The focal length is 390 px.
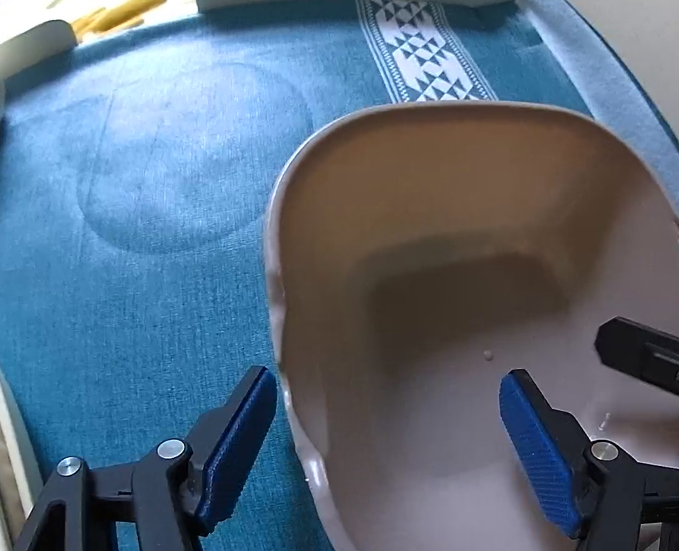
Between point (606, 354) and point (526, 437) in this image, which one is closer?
point (526, 437)

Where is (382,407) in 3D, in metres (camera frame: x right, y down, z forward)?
(0.015, 0.048, 0.134)

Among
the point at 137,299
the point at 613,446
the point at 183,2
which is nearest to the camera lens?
the point at 613,446

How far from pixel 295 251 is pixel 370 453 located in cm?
7.5

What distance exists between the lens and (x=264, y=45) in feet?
0.70

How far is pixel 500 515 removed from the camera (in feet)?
0.38

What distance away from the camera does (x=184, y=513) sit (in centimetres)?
6.2

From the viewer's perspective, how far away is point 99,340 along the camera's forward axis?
0.14m

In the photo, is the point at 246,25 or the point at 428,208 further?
the point at 246,25

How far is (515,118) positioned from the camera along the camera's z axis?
0.11 m

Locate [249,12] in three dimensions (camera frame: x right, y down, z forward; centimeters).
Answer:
(-7.1, -18.8, 22.7)

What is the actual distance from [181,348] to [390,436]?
86mm

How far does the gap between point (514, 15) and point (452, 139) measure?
0.23 metres

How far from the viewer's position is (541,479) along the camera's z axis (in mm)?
74

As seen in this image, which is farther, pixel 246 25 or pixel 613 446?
pixel 246 25

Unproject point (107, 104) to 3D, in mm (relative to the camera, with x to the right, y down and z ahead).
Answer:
(-146, -103, 190)

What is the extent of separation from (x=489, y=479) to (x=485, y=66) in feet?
0.80

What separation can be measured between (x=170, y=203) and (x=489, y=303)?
147 mm

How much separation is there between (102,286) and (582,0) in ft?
2.91

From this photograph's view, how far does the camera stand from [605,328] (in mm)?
113

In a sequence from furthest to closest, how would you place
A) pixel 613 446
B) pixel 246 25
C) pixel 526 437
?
pixel 246 25
pixel 526 437
pixel 613 446

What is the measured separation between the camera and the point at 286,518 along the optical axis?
0.386 ft

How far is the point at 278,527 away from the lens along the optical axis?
116 millimetres
